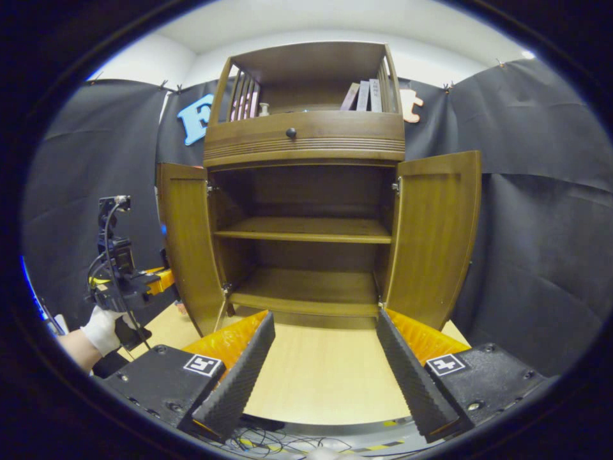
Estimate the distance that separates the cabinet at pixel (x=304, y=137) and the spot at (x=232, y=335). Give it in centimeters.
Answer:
approx 48.6 centimeters
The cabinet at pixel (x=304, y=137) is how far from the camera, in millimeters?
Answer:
458 millimeters.
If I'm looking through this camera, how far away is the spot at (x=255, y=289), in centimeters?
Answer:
Roughly 73.4 centimeters from the viewpoint.
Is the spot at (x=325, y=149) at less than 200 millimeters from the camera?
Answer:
nope
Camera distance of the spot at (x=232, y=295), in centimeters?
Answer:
Close to 68.3 centimeters.
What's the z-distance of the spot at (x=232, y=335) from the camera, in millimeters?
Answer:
The camera is 108 millimeters from the spot at (x=232, y=335).
